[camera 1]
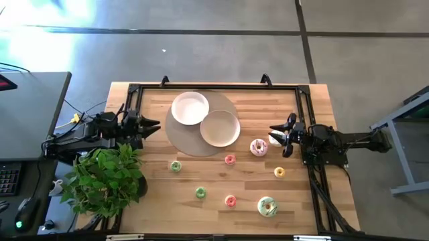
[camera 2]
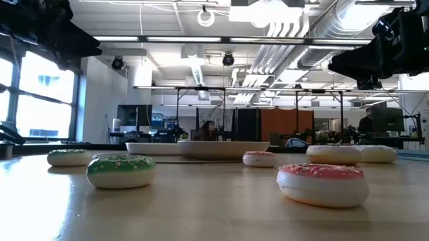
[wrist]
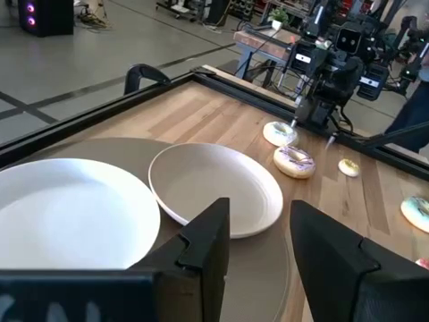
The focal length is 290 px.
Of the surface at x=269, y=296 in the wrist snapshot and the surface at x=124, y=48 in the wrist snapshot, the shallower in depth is the surface at x=269, y=296 in the wrist snapshot.
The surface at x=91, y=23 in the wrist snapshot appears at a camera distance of 4344 mm.
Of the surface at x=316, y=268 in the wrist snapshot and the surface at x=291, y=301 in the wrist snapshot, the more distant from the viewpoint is the surface at x=291, y=301 in the wrist snapshot.
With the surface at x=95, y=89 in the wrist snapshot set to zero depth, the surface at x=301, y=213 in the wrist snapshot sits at -2653 mm.
